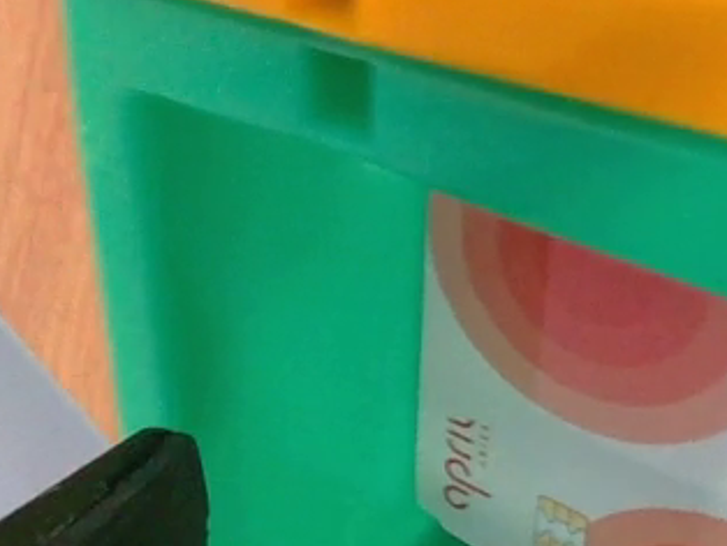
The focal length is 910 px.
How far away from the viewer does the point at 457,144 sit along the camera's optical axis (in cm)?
6.3

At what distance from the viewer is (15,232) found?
0.29m

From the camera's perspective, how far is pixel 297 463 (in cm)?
13.0

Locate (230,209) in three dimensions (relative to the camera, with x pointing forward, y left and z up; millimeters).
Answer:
(100, 14, 7)

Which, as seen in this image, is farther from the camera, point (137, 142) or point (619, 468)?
point (619, 468)

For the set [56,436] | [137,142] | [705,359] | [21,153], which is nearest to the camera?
[137,142]

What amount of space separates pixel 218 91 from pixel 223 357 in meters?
0.04

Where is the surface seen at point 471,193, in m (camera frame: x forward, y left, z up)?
(0.065, -0.008, 0.006)

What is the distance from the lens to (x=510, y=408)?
13.6 cm

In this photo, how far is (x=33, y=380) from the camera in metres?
0.39

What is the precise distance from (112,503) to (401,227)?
2.12 inches

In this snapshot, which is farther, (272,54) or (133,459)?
(133,459)

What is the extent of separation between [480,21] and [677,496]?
9.0 centimetres

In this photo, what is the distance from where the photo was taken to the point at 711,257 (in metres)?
0.06

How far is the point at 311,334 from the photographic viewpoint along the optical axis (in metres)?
0.12

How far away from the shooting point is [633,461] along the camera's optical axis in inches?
4.98

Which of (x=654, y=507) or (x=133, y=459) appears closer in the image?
(x=133, y=459)

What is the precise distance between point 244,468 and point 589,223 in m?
0.07

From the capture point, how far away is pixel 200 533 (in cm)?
10.3

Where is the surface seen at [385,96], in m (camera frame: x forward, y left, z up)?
(0.065, -0.002, 0.013)

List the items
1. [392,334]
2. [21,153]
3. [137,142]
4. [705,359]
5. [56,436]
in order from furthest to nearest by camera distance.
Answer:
[56,436] > [21,153] > [392,334] > [705,359] > [137,142]

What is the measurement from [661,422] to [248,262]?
2.31 inches
